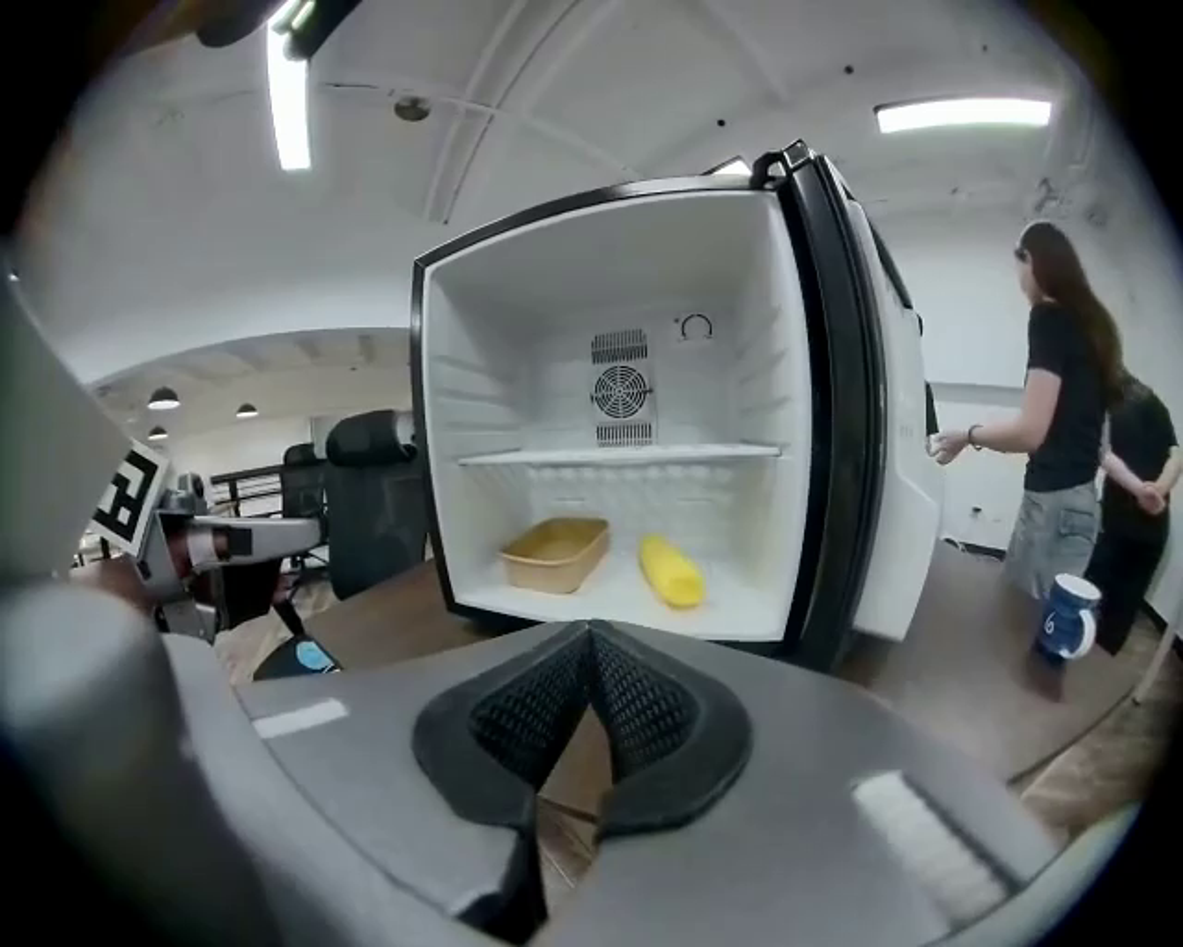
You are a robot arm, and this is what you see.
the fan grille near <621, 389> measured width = 8.3 cm
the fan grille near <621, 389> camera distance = 43.3 cm
